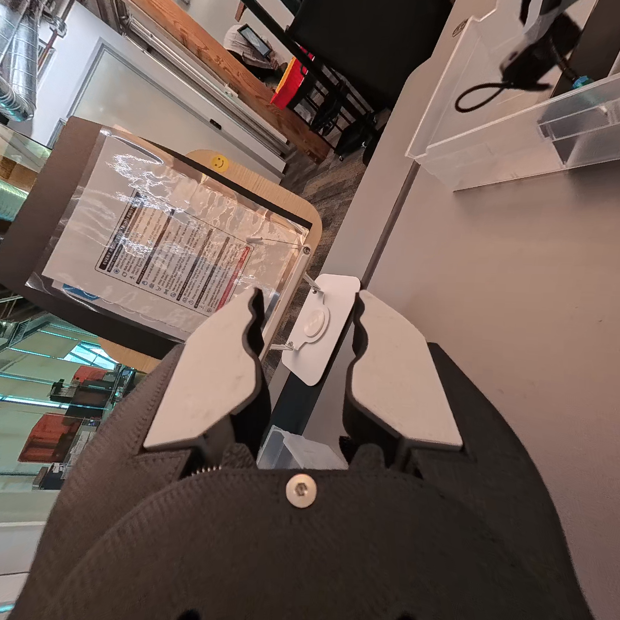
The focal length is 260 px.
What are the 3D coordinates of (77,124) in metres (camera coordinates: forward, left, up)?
(0.415, 0.371, 0.297)

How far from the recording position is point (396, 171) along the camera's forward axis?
53.4 cm

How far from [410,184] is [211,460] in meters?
0.548

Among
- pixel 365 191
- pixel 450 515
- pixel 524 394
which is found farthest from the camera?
pixel 365 191

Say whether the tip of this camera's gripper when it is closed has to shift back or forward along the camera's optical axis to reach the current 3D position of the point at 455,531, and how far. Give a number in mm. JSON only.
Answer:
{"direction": "back", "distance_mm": 99}

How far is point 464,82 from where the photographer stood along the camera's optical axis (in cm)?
36.3

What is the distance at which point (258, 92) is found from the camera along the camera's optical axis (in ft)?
8.070

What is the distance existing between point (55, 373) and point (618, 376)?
274.66 inches

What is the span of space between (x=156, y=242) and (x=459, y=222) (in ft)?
1.419

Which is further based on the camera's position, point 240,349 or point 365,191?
point 365,191

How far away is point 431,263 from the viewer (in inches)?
14.93

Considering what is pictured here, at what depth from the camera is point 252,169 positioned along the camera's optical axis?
12.724ft

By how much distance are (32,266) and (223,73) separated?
2.844 metres

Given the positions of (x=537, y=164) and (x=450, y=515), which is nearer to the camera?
(x=450, y=515)

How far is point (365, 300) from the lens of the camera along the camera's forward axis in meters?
0.115

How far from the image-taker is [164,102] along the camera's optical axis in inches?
127.79

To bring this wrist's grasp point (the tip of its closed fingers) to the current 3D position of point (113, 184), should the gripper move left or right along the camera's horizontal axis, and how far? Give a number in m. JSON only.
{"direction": "left", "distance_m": 0.268}

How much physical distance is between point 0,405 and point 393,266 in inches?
229.77

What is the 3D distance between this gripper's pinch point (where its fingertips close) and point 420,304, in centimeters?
27.4

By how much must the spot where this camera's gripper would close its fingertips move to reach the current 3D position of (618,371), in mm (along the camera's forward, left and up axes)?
(59, -241, -57)

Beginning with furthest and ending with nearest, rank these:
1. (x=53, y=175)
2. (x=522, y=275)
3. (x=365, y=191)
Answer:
(x=365, y=191) → (x=53, y=175) → (x=522, y=275)

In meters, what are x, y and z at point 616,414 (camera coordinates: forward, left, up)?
(0.196, -0.231, -0.078)

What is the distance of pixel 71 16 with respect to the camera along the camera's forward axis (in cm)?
268.1

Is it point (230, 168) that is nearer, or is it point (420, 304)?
point (420, 304)

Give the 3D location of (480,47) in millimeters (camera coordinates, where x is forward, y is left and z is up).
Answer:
(361, -237, 364)

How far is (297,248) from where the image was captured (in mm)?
406

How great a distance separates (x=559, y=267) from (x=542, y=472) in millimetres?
190
